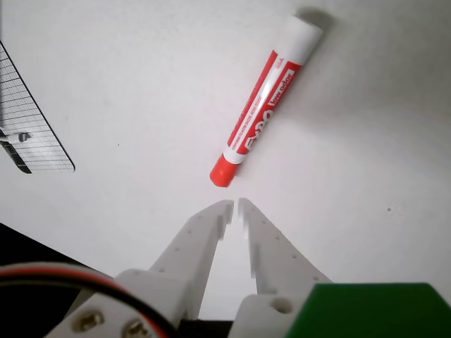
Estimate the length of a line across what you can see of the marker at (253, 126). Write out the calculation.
Real span ~ 10.0 cm
Edges: (224, 186), (307, 21)
Apparent span = sqrt((307 - 224)**2 + (186 - 21)**2) = 185 px
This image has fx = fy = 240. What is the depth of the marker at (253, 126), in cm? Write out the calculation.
Distance from the camera = focal length * real span / apparent span = 240 * 10.0 / 185 = 13.0 cm
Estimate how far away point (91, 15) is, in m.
0.133
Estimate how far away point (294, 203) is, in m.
0.178
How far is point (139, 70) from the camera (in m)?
0.145
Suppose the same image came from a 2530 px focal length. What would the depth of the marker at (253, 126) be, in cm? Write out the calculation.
Distance from the camera = focal length * real span / apparent span = 2530 * 10.0 / 185 = 136.8 cm
